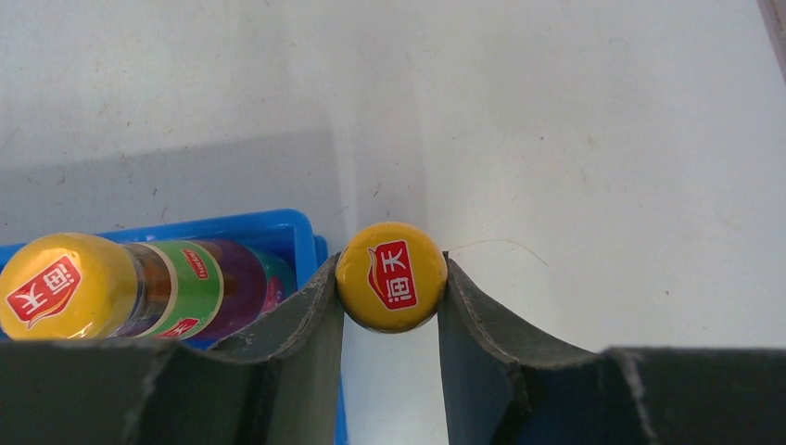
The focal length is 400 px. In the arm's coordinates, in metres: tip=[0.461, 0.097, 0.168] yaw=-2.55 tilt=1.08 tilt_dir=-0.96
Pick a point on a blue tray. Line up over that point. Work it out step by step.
Blue tray: pixel (273, 231)
Where the gripper would land: (391, 267)
Error right in the picture ~ -0.070 m
Error up in the picture ~ 0.027 m
Picture right, in the arm's axes = (cos(yaw), sin(yaw)) = (cos(-2.55), sin(-2.55)) = (-0.830, -0.558)
Picture up, in the arm's axes = (-sin(yaw), cos(yaw)) = (0.558, -0.830)
Move = error right * picture right + error up * picture up = -0.070 * (-0.830, -0.558) + 0.027 * (0.558, -0.830) = (0.073, 0.017) m
New position = tip + move = (0.461, 0.097) + (0.073, 0.017) = (0.534, 0.114) m
Distance to move = sqrt(0.073**2 + 0.017**2) = 0.075 m
Lined up before the move (within 0.02 m)? 0.075 >= 0.02, so no
